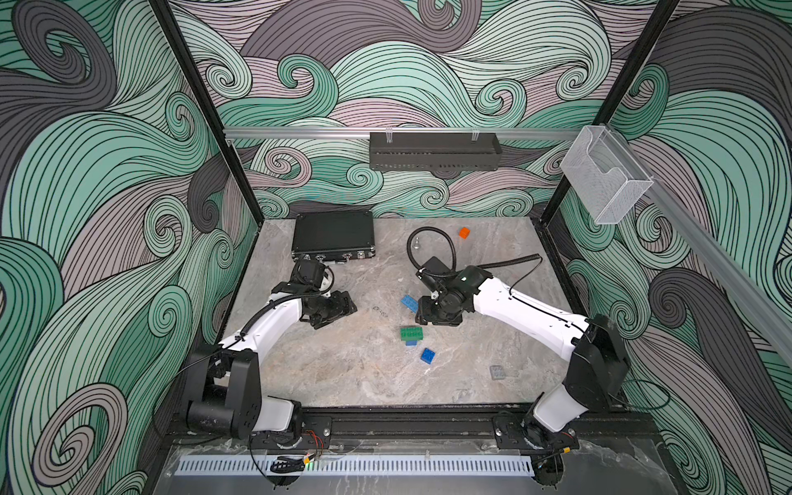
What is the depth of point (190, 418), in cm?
42.4
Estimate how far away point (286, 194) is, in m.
1.183
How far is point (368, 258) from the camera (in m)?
1.095
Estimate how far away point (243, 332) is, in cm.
47.8
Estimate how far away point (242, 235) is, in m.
1.148
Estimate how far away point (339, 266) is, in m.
1.093
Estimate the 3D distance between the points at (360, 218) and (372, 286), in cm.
29.8
